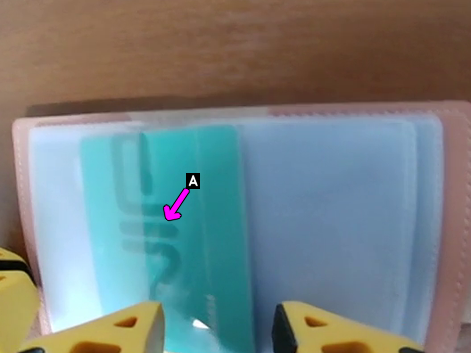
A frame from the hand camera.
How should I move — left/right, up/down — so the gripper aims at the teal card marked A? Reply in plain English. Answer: About 2.1cm to the left and 1.2cm up.
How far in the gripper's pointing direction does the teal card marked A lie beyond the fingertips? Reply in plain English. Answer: About 2.3cm, forward only.
